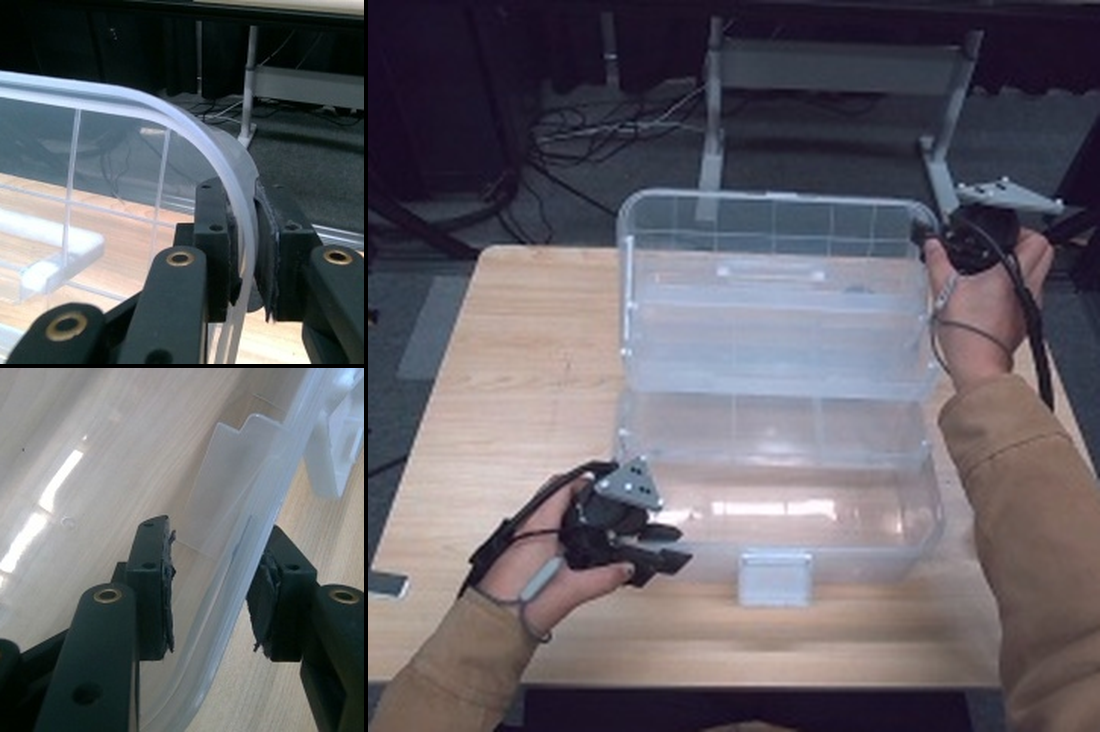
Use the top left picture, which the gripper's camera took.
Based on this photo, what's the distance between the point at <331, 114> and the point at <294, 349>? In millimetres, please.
1822 millimetres.
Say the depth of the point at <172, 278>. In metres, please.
0.064 metres.
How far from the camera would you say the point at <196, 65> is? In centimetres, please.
196.2 centimetres.
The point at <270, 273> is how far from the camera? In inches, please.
3.1 inches.
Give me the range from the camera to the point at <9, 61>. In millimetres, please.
1380 millimetres.
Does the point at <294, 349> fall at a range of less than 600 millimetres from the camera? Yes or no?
Yes.
